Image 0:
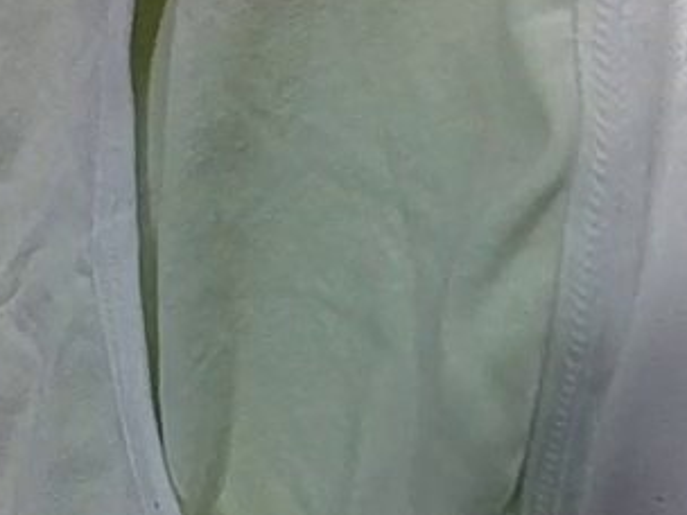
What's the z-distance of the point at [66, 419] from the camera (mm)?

121 mm

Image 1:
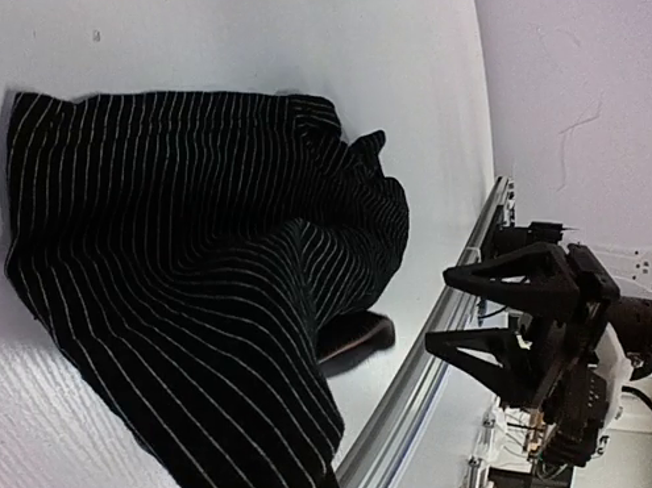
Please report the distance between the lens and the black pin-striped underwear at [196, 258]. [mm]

168 mm

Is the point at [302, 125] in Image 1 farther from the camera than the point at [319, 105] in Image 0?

Yes

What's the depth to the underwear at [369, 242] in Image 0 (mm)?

93 mm

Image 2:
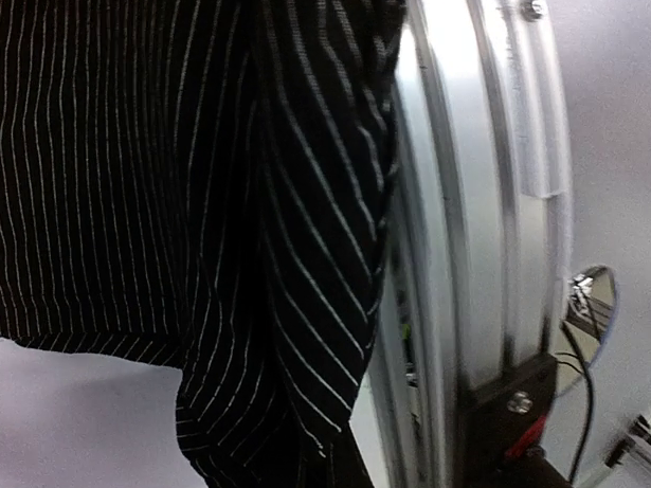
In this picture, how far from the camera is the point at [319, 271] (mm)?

63 mm

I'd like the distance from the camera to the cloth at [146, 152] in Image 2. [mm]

103 mm

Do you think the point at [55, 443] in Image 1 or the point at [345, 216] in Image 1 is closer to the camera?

The point at [55, 443] in Image 1

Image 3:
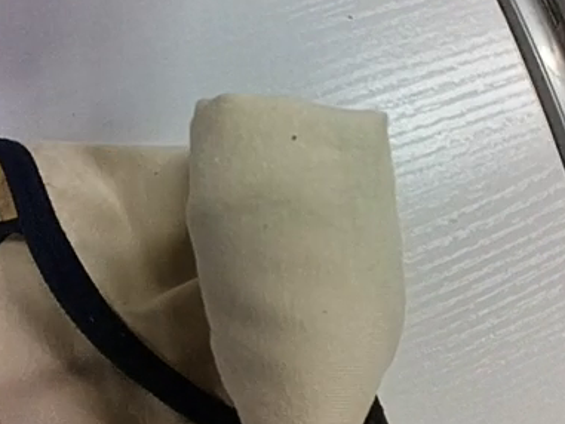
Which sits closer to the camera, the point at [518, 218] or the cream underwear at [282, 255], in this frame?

The cream underwear at [282, 255]

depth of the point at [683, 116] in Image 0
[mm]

78 mm

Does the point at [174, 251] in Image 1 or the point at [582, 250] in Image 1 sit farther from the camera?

The point at [582, 250] in Image 1

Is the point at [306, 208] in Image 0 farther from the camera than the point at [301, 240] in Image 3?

Yes

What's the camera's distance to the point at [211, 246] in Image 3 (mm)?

78 mm

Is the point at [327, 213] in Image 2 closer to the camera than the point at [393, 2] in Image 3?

Yes

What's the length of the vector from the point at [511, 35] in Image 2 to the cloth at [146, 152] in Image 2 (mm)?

148 mm

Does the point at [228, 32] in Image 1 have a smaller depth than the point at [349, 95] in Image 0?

No

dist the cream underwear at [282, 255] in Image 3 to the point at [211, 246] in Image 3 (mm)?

12 mm

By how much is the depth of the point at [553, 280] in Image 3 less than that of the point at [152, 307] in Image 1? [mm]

22 mm

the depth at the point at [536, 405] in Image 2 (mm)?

182 mm

